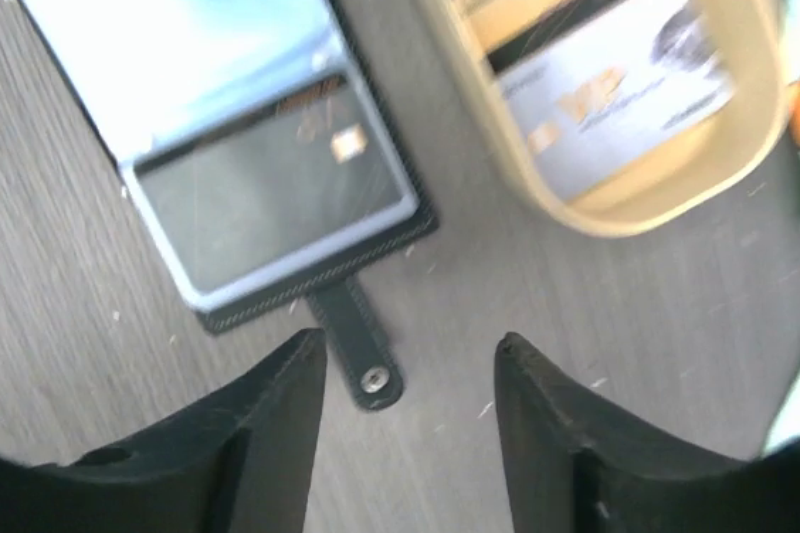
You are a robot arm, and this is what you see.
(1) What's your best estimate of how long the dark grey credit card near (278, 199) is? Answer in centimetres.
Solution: In the real world, the longest dimension of the dark grey credit card near (278, 199) is about 8.7 cm.
